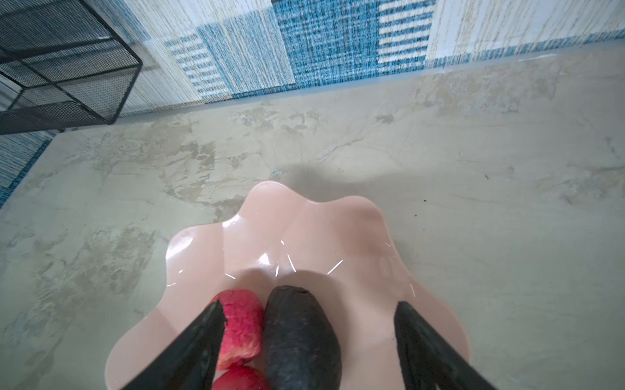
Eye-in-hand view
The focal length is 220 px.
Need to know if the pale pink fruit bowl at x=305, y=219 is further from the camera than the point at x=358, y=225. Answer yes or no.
Yes

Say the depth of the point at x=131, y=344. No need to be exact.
Approx. 18 cm

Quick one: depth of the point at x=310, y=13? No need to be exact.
Approx. 31 cm

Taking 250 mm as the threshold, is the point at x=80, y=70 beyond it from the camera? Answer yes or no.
Yes

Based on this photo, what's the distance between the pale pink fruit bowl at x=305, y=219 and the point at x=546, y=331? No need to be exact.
Approx. 21 cm

